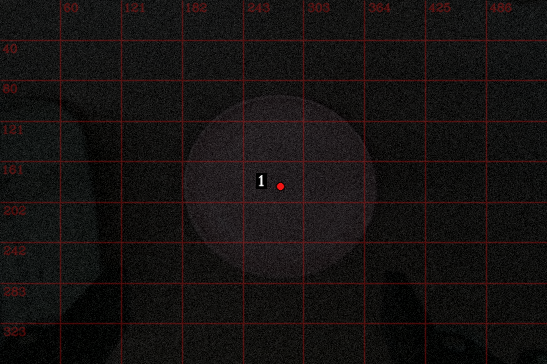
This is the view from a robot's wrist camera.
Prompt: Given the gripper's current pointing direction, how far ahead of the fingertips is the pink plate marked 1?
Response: 11.7 inches

